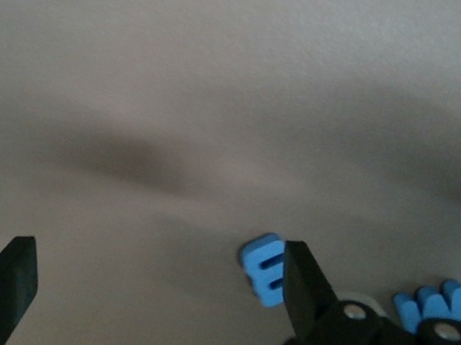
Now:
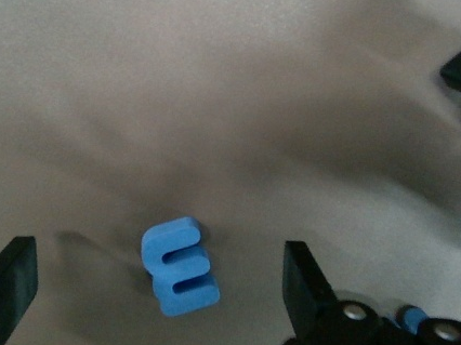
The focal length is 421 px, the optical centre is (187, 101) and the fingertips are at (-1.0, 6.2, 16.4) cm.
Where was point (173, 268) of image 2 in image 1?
[268, 272]
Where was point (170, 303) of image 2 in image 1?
[267, 298]
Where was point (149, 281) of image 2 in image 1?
[250, 282]
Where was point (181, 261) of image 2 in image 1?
[273, 266]
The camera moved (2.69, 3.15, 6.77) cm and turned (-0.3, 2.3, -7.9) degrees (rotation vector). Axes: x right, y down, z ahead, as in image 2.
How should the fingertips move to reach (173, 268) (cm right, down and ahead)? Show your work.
In image 1: (268, 272)
Lens distortion: small
Corrected for the turn = (268, 272) rotated by (0.3, -2.3, 7.9) degrees = (227, 277)
Disparity in x = 227 - 173 = 54 px
Pixels from centre = 227 - 187 = 40 px
Depth = (focal length * move right - pixels from centre * move ahead) / disparity = (421 * 2.69 - 40 * 6.77) / 54 = (1132.49 - 270.8) / 54 = 861.69 / 54 = 16.0 cm
Right of the camera = (x - centre x) * depth / focal length = (173 - 187) * 16.0 / 421 = -0.5 cm
Down from the camera = (y - centre y) * depth / focal length = (268 - 101) * 16.0 / 421 = 6.3 cm
Offset = (right, down, depth) - fingertips = (-0.5, 6.3, 16.0) - (-1.0, 6.2, 16.4) = (0.5, 0.1, -0.4) cm
Would closing now pinch that exact spot? yes
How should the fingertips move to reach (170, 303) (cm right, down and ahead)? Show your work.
In image 1: (267, 298)
Lens distortion: small
Corrected for the turn = (267, 298) rotated by (0.3, -2.3, 7.9) degrees = (222, 302)
Disparity in x = 222 - 170 = 52 px
Pixels from centre = 222 - 187 = 35 px
Depth = (focal length * move right - pixels from centre * move ahead) / disparity = (421 * 2.69 - 35 * 6.77) / 52 = (1132.49 - 236.95) / 52 = 895.54 / 52 = 17.2 cm
Right of the camera = (x - centre x) * depth / focal length = (170 - 187) * 17.2 / 421 = -0.7 cm
Down from the camera = (y - centre y) * depth / focal length = (303 - 101) * 17.2 / 421 = 8.3 cm
Offset = (right, down, depth) - fingertips = (-0.7, 8.3, 17.2) - (-1.0, 6.2, 16.4) = (0.3, 2.1, 0.8) cm
Would closing now pinch that exact spot? no
